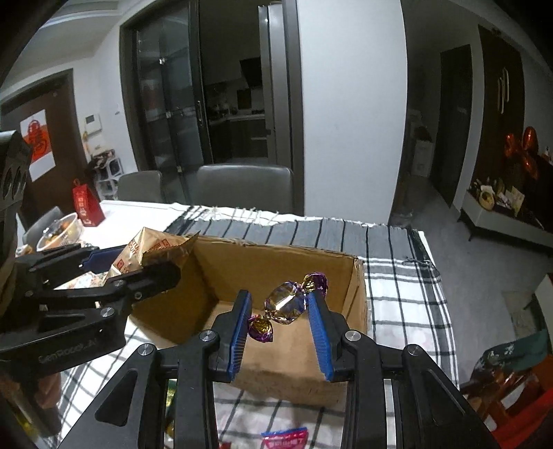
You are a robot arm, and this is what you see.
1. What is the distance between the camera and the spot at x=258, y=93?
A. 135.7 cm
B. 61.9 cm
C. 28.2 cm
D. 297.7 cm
D.
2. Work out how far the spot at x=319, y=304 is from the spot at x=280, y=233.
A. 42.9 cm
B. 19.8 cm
A.
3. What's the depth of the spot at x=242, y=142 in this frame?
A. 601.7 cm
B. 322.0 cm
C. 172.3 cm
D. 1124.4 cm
B.
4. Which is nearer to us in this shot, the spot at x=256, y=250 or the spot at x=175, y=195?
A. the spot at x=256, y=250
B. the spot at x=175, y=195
A.
